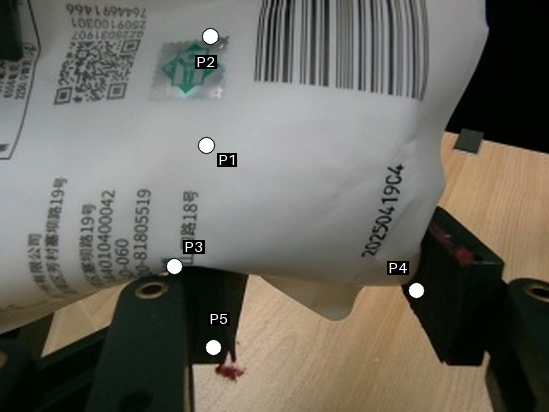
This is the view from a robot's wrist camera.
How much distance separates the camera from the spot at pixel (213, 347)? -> 76 millimetres
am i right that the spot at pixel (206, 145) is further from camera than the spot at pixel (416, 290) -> no
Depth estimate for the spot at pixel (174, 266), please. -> 66 millimetres
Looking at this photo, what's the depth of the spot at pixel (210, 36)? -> 68 millimetres
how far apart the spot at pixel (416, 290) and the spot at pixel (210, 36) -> 68 millimetres
